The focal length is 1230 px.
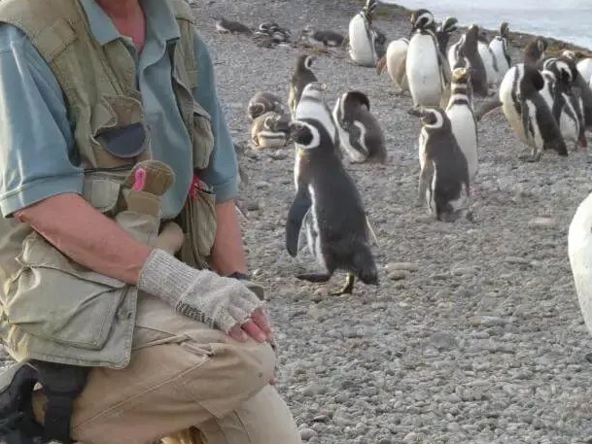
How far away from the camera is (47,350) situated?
3.11m

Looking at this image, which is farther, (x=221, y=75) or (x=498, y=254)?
(x=221, y=75)

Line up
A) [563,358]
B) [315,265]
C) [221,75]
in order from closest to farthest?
[563,358] < [315,265] < [221,75]

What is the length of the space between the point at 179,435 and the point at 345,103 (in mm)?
5667

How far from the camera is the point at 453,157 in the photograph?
24.1ft

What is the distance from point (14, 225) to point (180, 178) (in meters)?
0.46

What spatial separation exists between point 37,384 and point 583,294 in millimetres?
2352

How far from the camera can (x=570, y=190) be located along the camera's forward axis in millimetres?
8216

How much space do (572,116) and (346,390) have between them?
18.6 ft

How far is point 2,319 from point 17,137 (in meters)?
0.53

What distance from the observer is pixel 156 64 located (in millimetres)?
3253

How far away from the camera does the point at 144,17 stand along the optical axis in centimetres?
332

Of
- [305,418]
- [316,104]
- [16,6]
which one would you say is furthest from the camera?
[316,104]

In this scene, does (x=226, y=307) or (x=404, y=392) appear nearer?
(x=226, y=307)

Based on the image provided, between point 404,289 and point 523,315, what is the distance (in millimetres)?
667

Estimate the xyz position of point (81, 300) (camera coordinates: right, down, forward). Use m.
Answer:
(-0.53, 0.19, 3.07)

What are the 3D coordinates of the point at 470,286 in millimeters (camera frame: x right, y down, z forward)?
(847, 312, 6004)

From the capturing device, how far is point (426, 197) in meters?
7.42

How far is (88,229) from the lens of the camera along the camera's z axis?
3010mm

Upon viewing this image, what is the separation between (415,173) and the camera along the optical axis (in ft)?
28.4

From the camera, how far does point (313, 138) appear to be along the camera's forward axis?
20.5 ft

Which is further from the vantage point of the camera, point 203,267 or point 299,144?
point 299,144

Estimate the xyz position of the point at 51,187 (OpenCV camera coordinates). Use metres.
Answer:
(-0.59, -0.08, 2.99)
